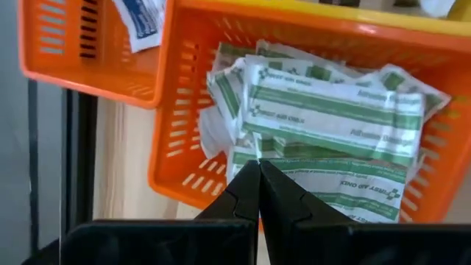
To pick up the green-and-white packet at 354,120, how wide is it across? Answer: about 1.3in
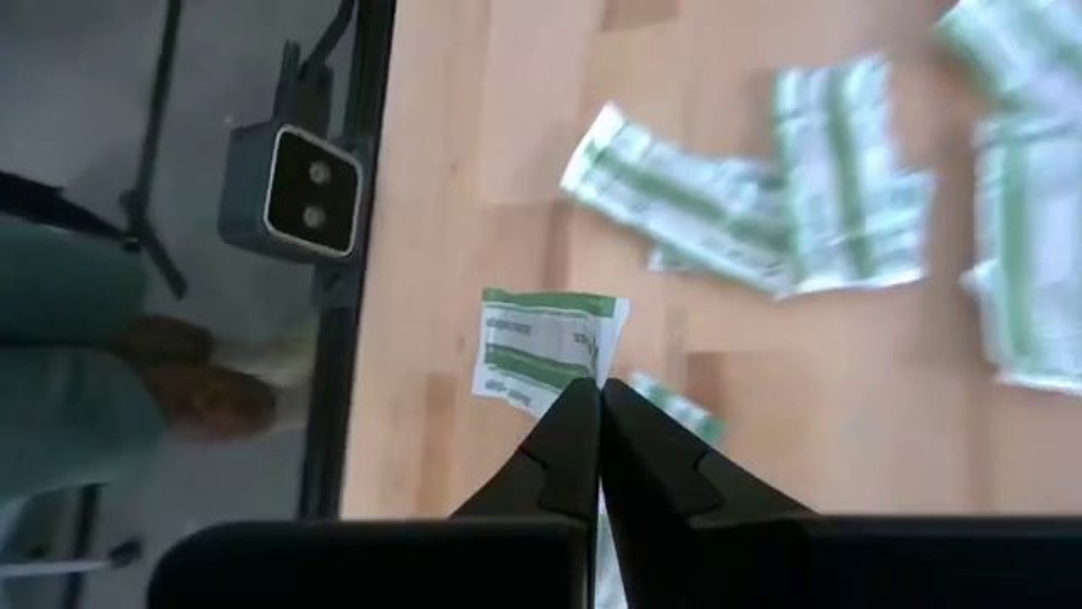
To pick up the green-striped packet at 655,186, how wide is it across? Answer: about 1.4in
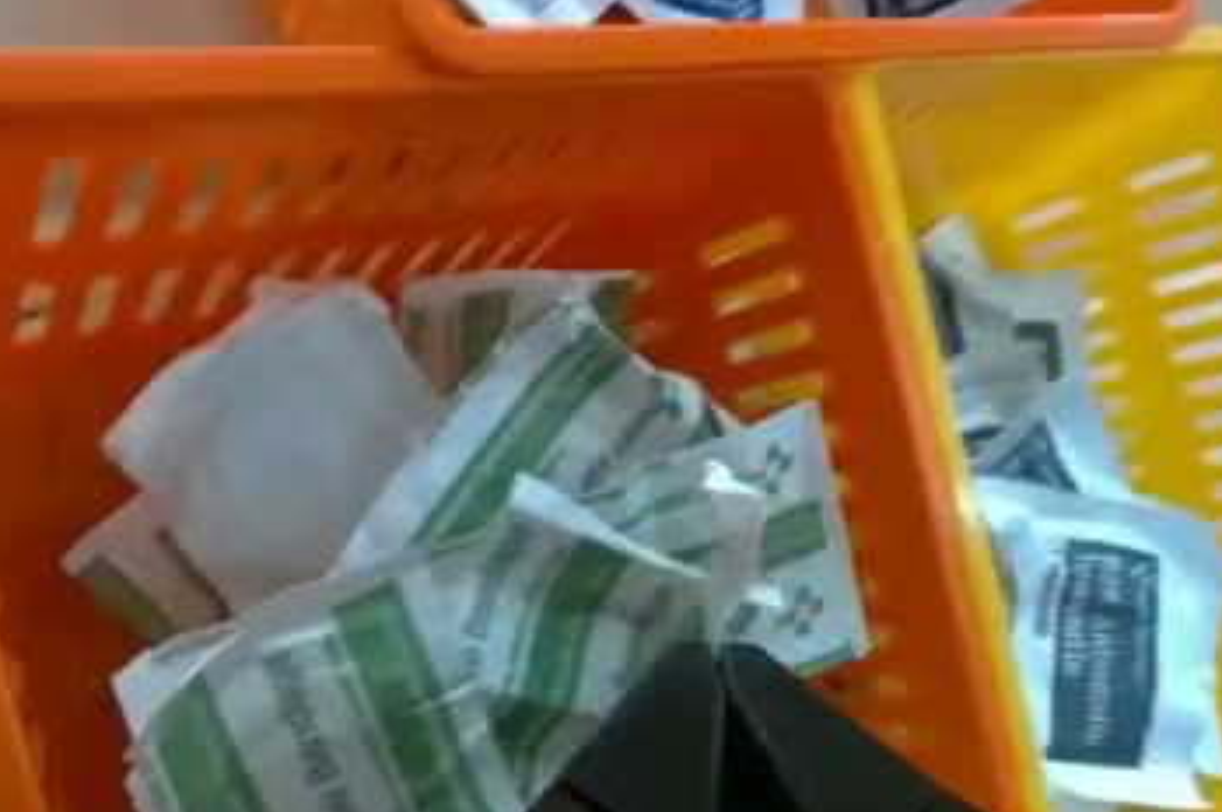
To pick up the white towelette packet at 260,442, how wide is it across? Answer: about 1.3in
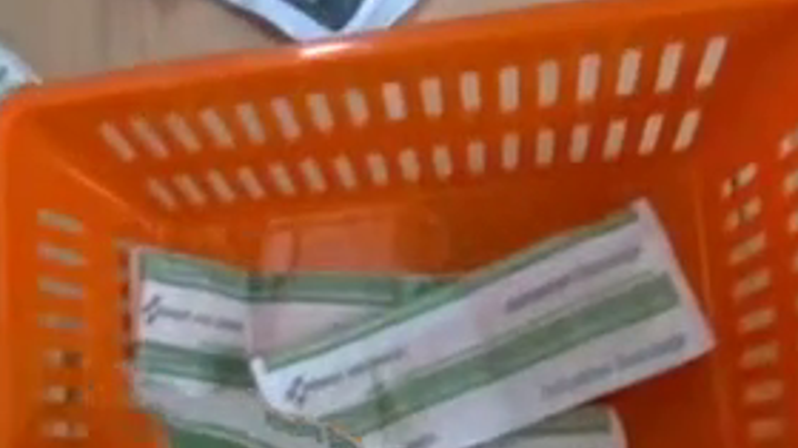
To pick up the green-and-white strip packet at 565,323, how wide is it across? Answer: about 1.3in
